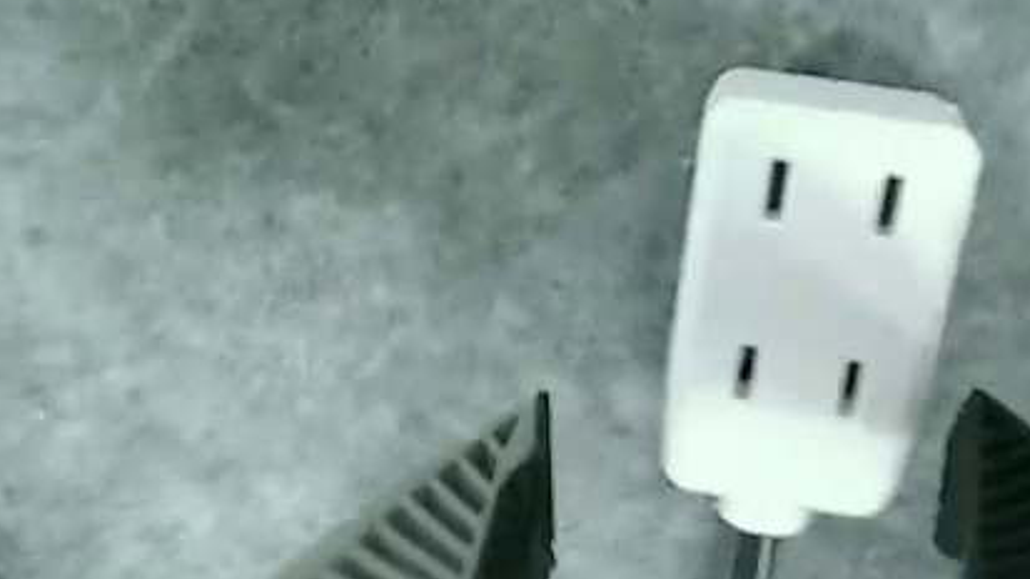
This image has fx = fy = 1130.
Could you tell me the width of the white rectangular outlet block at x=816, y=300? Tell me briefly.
29mm or so.
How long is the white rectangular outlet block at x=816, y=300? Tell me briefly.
Roughly 54mm.
